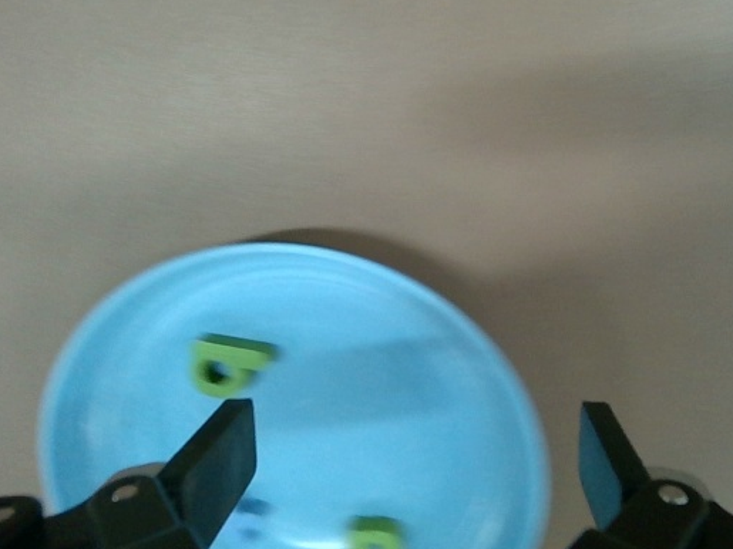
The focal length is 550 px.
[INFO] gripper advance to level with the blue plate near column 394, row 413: 2.6 in.
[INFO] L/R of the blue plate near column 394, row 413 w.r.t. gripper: Left.
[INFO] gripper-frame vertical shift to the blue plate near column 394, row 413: 0.9 in down.
